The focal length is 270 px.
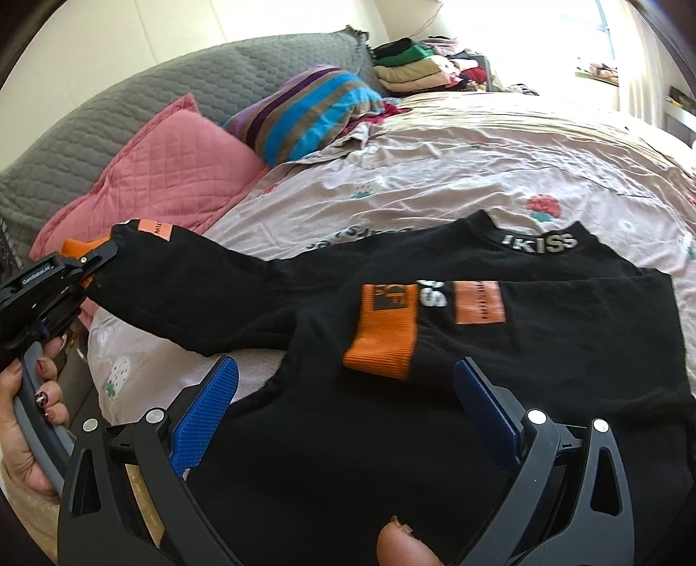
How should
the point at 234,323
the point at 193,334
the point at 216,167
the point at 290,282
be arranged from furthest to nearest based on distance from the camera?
the point at 216,167 > the point at 290,282 > the point at 234,323 > the point at 193,334

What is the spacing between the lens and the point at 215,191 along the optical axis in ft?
2.01

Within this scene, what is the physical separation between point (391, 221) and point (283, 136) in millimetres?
510

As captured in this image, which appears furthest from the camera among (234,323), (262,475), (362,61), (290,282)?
(362,61)

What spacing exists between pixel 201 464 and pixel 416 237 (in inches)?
12.31

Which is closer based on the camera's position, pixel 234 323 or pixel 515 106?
pixel 234 323

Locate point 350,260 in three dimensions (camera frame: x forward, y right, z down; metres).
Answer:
(0.301, 0.005, -0.029)

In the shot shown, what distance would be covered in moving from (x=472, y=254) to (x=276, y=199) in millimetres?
419

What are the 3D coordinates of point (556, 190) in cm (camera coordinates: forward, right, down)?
(30.3, 33.1, -15.0)

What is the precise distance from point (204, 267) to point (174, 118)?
68.6cm

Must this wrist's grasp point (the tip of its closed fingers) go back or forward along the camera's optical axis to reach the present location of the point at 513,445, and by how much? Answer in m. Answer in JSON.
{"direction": "back", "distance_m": 0.072}

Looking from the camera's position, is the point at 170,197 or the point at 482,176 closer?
the point at 482,176

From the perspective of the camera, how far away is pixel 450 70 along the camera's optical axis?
123.3cm

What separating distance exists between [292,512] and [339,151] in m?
0.70

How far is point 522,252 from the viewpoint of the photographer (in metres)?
0.24

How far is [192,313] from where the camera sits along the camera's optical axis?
0.785 feet

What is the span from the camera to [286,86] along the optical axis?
29.05 inches

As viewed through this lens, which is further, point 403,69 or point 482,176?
point 403,69

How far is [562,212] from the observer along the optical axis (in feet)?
0.89

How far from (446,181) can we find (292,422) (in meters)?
0.41

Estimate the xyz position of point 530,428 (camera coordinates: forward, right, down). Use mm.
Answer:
(57, 55, 43)

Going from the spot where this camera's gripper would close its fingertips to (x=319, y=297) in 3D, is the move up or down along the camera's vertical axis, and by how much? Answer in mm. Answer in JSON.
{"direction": "up", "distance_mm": 25}

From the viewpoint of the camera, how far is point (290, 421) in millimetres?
171

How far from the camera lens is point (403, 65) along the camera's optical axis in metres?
1.30

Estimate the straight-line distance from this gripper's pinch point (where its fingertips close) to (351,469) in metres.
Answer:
0.08

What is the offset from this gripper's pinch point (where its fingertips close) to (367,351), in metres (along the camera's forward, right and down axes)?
(0.066, 0.015, 0.012)

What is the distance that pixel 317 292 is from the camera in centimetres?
27.5
